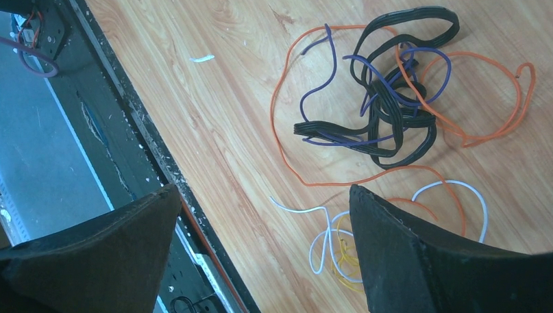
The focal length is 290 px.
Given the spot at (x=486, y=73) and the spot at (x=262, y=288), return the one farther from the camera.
The spot at (x=262, y=288) is the more distant one.
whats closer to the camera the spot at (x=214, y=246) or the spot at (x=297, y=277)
Should be the spot at (x=297, y=277).
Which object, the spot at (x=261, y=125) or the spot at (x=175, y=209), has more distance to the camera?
the spot at (x=261, y=125)
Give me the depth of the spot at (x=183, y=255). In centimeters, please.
Estimated at 36.9 cm.
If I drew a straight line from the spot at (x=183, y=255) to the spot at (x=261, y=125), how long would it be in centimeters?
That's roughly 20.6 cm.
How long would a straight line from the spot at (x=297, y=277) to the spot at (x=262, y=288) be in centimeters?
approx 4.9 cm
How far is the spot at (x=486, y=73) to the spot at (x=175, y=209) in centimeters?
Straight line: 20.5 cm.
